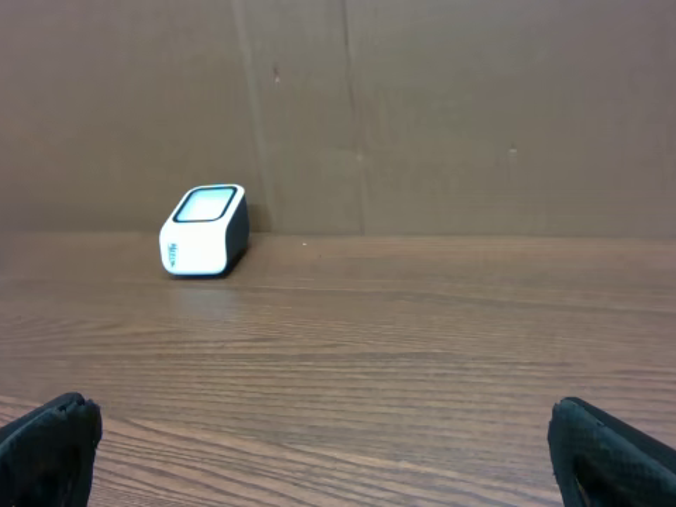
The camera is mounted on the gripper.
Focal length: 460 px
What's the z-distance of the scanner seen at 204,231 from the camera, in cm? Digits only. 56.1
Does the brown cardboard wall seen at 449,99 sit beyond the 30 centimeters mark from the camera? yes
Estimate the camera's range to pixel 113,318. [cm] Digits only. 51.3
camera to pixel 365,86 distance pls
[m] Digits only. 0.569
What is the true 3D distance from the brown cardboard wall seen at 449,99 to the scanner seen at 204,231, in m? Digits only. 0.338
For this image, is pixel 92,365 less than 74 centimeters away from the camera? yes
